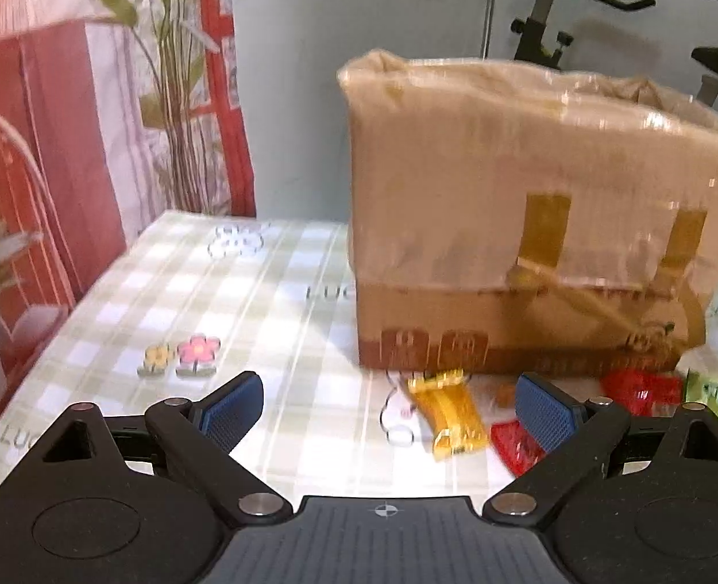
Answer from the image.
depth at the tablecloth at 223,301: 16.4 inches
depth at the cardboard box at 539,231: 9.4 inches
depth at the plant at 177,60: 21.7 inches
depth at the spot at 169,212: 22.9 inches
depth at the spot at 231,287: 17.1 inches
